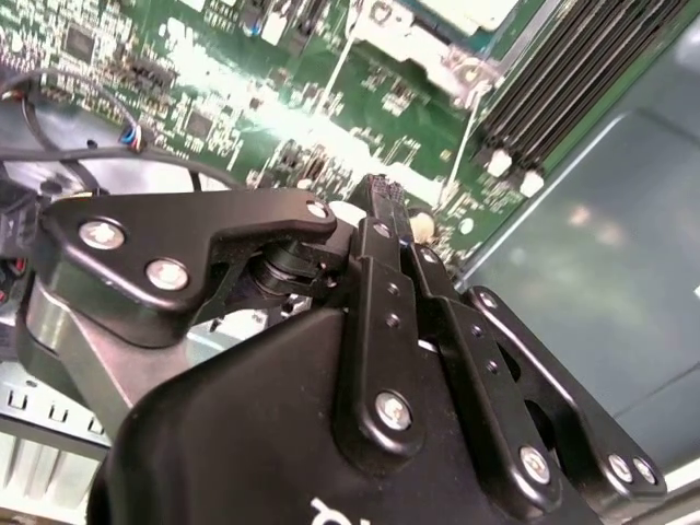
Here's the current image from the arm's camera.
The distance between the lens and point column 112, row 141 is 0.229 m.
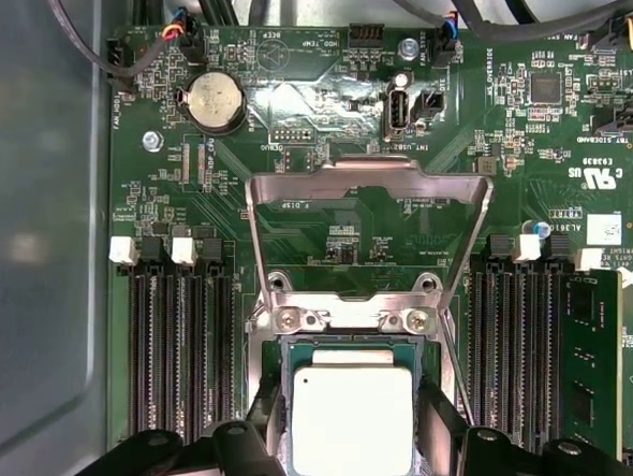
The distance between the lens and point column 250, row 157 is 0.158 m.
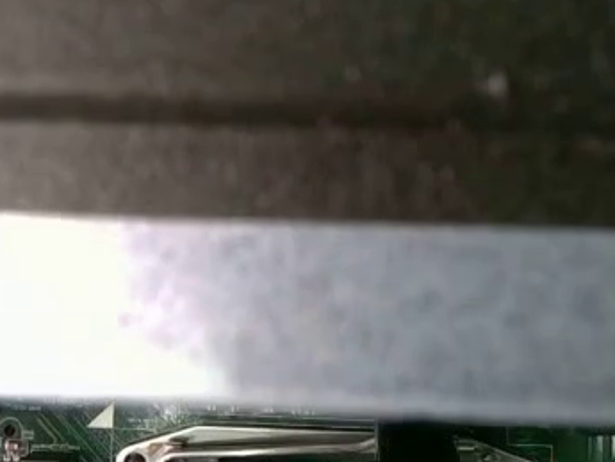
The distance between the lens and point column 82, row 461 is 0.182 m.
